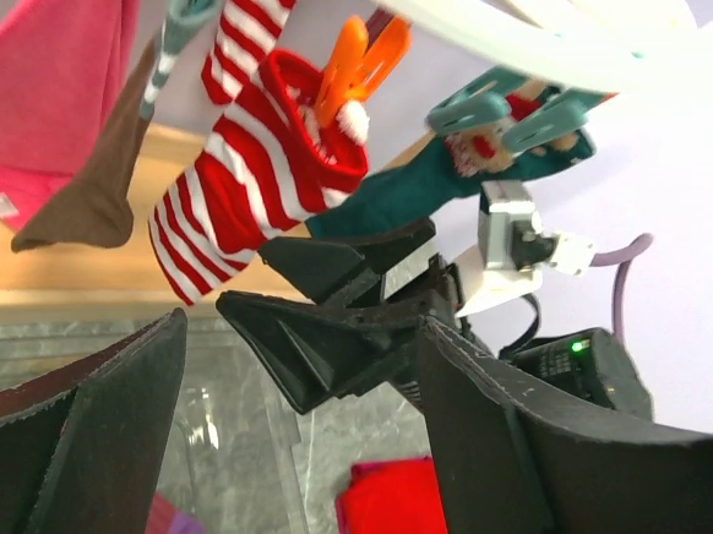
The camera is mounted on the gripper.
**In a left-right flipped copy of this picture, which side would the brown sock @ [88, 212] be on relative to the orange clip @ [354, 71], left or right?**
right

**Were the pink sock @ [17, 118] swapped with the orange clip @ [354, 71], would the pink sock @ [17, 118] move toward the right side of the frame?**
yes

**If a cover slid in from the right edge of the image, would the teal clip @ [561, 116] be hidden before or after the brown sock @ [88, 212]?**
before

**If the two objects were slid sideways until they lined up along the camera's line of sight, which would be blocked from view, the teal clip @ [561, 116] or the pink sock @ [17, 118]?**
the pink sock

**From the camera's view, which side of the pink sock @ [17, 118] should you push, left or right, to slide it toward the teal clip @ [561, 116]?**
left

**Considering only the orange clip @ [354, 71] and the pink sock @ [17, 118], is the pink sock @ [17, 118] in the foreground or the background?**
the background

